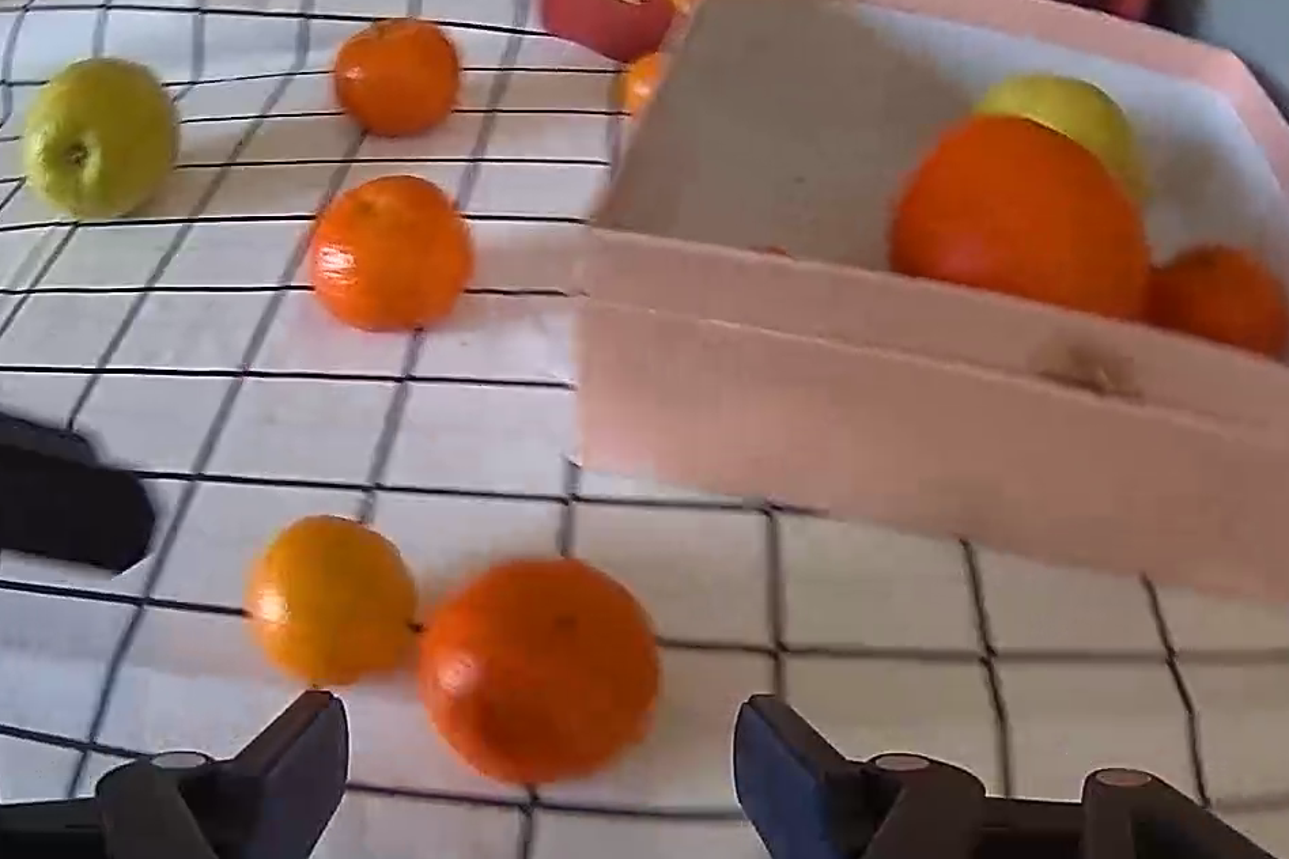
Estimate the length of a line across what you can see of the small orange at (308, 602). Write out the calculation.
Actual size: about 3.4 cm
Edges: (245, 602), (418, 602)
Size in pixels = 418 - 245 = 173 px
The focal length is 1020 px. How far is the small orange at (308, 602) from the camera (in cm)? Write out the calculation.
Distance from the camera = focal length * actual size / size in pixels = 1020 * 3.4 / 173 = 20.0 cm
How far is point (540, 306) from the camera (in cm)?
28.8
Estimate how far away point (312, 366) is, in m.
0.274
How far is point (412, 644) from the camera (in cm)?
20.5
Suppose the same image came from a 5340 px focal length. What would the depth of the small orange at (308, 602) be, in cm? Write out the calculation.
Distance from the camera = focal length * actual size / size in pixels = 5340 * 3.4 / 173 = 104.9 cm
